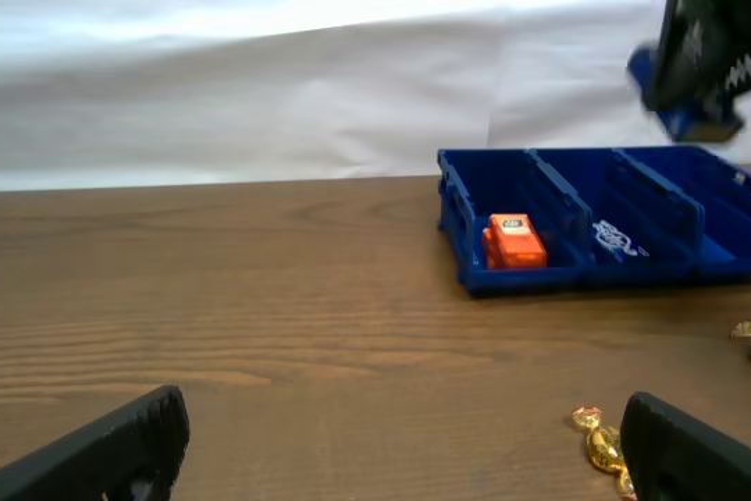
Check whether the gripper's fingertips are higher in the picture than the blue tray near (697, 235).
nope
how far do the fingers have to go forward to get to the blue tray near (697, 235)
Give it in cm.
29.2 cm
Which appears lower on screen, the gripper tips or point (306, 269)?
the gripper tips
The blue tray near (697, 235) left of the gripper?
nope
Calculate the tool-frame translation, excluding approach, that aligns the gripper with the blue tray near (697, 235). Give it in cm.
23.9 cm to the right and 8.4 cm down
